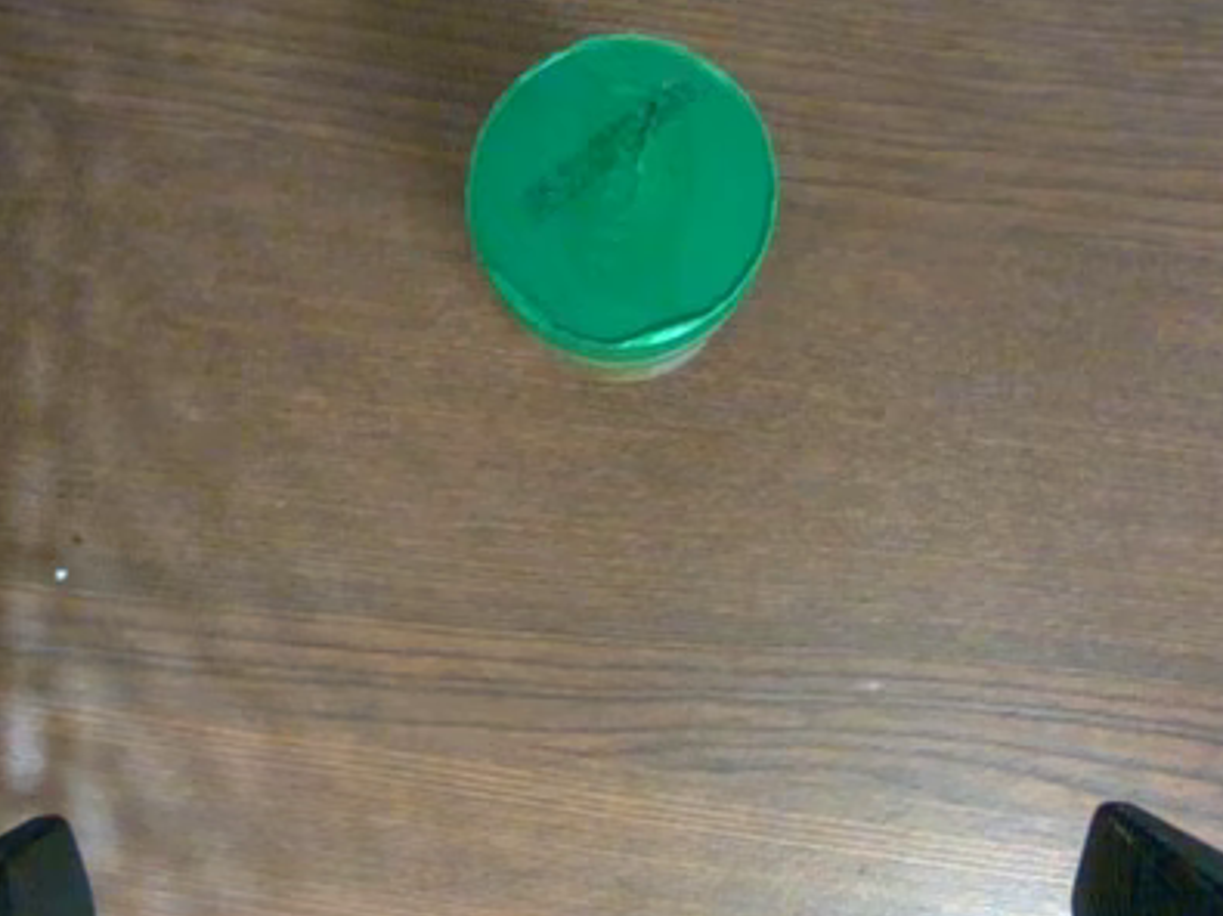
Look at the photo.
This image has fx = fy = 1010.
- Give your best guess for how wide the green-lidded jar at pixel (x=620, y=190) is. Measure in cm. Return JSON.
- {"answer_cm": 6.4}
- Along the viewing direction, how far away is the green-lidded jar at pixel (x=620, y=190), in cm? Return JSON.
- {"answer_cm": 21.1}
